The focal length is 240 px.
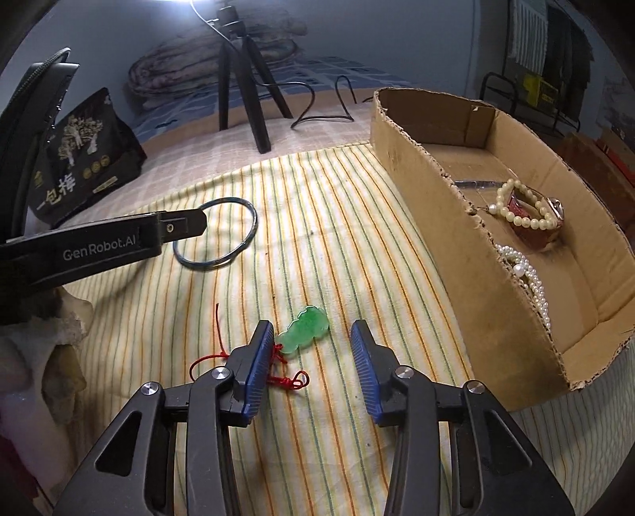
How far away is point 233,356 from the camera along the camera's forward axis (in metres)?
0.084

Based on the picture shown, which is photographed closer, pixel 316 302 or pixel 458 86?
pixel 316 302

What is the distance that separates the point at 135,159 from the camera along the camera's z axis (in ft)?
0.868

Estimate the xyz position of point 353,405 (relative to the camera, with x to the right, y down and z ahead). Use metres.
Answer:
(0.019, 0.066, 0.099)

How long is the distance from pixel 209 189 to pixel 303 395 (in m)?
0.191

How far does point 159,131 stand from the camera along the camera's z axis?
0.414 m

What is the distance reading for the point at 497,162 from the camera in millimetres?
201

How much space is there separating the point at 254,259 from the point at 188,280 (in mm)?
48

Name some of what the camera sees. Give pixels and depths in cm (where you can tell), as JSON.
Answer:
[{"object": "open cardboard box", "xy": [457, 222], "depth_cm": 9.5}, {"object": "pearl bracelet", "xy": [520, 220]}, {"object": "pearl necklace", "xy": [532, 282]}, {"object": "bangle", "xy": [254, 226]}, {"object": "green jade pendant", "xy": [306, 328], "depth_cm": 12.2}, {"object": "red cord", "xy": [285, 382]}]

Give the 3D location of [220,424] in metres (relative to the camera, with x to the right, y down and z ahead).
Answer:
(-0.025, 0.045, 0.054)

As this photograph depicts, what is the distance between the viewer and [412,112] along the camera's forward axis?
0.654 feet

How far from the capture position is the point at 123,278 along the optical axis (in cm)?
15.6

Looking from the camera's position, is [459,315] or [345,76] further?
[345,76]

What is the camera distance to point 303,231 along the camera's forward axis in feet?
0.544

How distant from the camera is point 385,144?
0.541ft

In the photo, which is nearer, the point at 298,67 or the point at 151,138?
the point at 151,138

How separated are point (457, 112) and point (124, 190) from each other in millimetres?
424

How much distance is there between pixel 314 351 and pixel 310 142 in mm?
224
